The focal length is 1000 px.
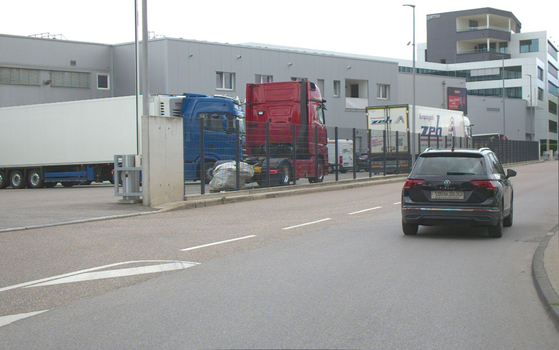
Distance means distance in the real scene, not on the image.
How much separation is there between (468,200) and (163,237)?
5308mm

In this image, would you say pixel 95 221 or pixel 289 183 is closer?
pixel 95 221

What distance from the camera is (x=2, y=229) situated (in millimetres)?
17603

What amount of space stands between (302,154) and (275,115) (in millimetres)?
4038

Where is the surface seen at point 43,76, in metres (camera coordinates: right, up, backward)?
(-16.30, 6.54, -69.34)

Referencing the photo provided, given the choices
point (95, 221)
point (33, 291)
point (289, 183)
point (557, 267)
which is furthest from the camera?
point (289, 183)

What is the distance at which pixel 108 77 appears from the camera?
73.8 meters

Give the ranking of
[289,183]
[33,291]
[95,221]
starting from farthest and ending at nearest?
[289,183] → [95,221] → [33,291]

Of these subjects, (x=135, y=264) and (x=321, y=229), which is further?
(x=321, y=229)

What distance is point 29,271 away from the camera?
12545mm

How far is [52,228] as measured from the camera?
60.7 ft

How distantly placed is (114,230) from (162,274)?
596 centimetres

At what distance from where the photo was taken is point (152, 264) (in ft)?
44.5

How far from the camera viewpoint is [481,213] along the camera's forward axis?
16961 millimetres

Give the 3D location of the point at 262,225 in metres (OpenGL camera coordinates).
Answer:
(-0.31, -1.09, -20.41)

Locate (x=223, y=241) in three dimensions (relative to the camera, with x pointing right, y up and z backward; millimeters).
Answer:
(-917, -1171, -16908)

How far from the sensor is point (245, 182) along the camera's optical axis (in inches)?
1201

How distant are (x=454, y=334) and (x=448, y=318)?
725mm

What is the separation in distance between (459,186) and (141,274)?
6781mm

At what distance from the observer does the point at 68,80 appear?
7092 cm

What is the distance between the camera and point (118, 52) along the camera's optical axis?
7446 cm

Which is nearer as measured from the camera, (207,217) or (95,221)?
(95,221)

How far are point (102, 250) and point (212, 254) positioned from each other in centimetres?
167
